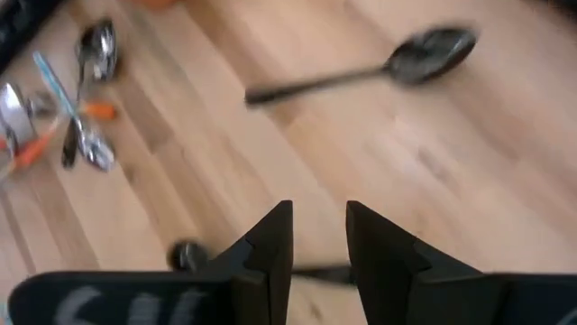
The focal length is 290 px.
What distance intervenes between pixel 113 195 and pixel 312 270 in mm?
248

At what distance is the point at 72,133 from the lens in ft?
1.20

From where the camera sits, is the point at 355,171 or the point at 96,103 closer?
the point at 355,171

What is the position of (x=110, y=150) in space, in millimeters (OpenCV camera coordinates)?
(-217, -16, 345)

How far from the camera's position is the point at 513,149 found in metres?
0.22

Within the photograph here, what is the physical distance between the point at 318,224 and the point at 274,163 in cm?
6.9

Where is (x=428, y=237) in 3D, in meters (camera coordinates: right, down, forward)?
(0.107, 0.058, 0.227)

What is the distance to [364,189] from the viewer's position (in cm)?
24.8

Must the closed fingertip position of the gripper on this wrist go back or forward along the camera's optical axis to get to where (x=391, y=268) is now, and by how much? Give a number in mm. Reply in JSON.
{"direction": "back", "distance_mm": 43}

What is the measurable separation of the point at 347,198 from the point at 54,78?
41.0 centimetres

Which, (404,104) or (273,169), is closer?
(404,104)

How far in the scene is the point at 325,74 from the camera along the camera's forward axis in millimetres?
272

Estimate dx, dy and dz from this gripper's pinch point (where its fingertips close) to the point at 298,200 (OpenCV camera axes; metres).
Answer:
(-0.004, 0.015, 0.156)

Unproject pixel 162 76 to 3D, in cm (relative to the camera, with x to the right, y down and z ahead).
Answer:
(-15.0, -10.1, 33.6)

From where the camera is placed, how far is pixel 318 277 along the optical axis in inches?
9.71

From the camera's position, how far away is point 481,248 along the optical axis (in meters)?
0.21

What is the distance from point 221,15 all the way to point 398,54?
197 mm

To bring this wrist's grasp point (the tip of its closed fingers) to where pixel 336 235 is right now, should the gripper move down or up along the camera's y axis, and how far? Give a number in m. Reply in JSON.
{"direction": "down", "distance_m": 0.043}

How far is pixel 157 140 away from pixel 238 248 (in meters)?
0.30

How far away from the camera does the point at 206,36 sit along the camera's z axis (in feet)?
1.06

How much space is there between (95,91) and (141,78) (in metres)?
0.07

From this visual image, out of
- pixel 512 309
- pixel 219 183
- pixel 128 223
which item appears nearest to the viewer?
pixel 512 309

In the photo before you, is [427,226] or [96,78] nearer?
[427,226]

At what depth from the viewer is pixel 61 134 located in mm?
376

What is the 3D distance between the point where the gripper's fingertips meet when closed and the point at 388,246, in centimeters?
4.1

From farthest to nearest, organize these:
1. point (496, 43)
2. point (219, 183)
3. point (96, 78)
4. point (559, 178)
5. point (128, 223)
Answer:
point (96, 78), point (128, 223), point (219, 183), point (496, 43), point (559, 178)

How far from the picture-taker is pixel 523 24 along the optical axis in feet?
0.74
